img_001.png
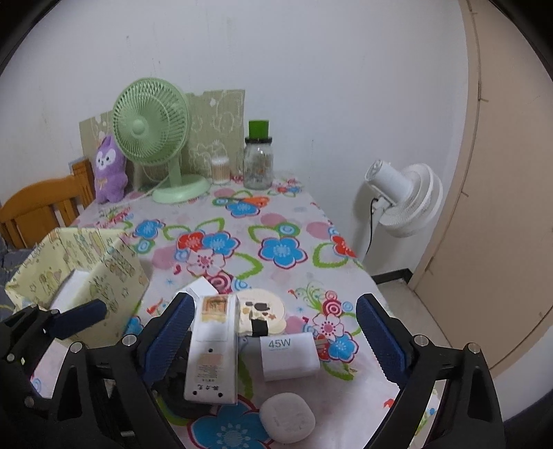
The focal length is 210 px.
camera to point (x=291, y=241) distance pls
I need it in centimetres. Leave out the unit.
38.3
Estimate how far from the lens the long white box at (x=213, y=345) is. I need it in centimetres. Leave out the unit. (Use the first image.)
17.4
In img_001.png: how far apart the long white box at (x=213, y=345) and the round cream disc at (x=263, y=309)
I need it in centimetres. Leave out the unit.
8.8
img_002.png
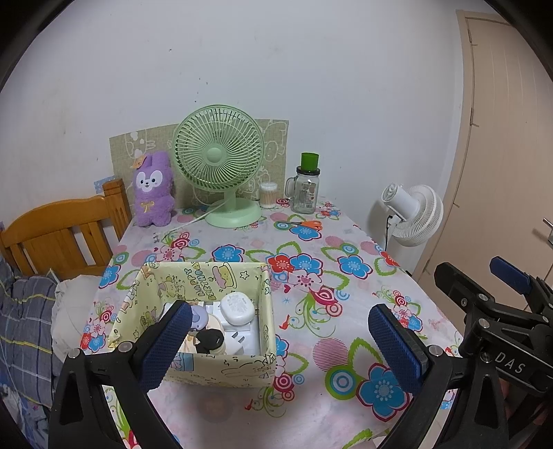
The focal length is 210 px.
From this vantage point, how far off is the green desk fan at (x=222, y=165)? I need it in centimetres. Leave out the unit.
44.0
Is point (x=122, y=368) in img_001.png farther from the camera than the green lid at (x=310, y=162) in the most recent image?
Nope.
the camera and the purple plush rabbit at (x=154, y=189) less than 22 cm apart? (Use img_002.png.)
Nope.
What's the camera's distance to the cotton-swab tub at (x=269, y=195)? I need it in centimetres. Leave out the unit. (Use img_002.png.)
66.9
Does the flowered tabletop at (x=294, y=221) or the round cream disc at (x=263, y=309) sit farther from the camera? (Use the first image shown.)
flowered tabletop
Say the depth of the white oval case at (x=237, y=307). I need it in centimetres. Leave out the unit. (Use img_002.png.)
28.7
